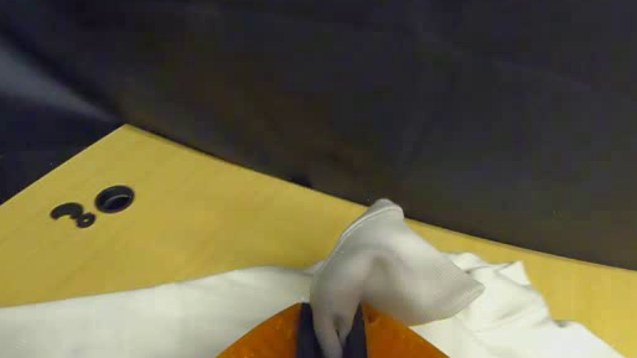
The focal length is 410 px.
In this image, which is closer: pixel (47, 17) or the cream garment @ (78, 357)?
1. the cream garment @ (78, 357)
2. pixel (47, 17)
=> 1
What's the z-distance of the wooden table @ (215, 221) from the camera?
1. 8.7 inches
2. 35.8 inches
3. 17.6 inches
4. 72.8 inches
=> 3
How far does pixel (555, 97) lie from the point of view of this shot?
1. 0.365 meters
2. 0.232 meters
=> 2
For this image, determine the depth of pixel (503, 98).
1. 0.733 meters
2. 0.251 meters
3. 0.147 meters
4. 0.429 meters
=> 2
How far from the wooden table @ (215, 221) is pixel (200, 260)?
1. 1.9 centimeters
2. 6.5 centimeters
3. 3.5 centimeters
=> 2
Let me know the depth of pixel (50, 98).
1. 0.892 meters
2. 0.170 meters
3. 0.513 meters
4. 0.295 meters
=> 3
